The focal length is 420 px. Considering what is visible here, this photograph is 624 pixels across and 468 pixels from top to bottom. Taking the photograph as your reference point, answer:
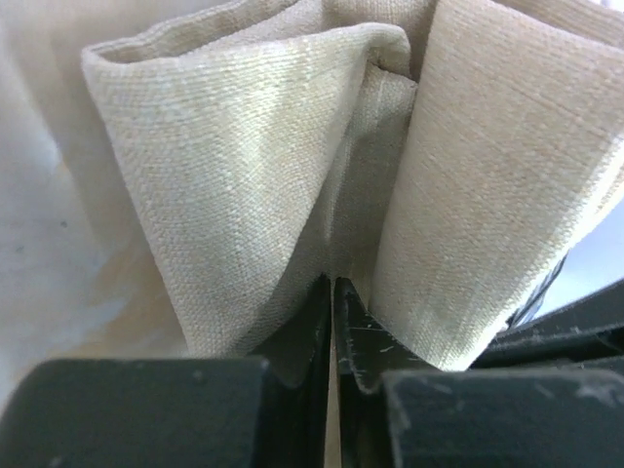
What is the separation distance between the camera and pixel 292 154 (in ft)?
0.303

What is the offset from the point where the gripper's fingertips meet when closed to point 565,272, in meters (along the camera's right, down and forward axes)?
(0.437, 0.048, 0.562)

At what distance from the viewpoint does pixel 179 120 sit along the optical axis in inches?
2.84

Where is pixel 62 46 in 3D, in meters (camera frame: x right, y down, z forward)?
(-0.041, -0.031, 0.072)

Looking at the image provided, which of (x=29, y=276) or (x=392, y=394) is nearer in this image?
(x=392, y=394)

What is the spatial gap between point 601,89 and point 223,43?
2.74 inches

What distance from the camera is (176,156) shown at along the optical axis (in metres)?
0.076

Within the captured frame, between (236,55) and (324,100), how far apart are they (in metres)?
0.025

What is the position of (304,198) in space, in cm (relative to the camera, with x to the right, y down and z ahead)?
(-0.2, -0.9, 10.2)

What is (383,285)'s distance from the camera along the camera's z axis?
0.423ft

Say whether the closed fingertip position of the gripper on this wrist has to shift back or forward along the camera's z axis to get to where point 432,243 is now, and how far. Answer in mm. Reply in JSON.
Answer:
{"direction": "back", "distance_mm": 43}

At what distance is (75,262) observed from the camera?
0.283 feet

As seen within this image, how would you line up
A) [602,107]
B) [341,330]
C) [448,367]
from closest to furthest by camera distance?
[602,107] → [341,330] → [448,367]

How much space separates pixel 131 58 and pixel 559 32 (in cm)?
7.8

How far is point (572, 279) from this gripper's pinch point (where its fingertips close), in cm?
71.9

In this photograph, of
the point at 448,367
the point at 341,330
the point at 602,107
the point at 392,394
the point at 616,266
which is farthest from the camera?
the point at 616,266

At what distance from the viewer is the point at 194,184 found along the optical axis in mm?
80

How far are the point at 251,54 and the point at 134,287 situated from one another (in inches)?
2.30

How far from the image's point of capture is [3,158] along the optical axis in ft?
0.233

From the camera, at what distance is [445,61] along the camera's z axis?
0.091 meters

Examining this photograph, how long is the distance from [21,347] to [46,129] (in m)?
0.043

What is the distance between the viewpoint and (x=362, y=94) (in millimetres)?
105

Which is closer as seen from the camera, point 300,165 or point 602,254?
point 300,165

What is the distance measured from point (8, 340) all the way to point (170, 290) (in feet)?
0.098

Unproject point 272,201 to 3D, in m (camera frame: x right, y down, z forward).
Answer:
(-0.009, -0.007, 0.093)

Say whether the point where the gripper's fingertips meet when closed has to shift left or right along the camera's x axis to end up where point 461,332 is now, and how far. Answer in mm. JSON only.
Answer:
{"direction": "right", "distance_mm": 32}

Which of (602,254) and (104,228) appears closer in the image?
(104,228)
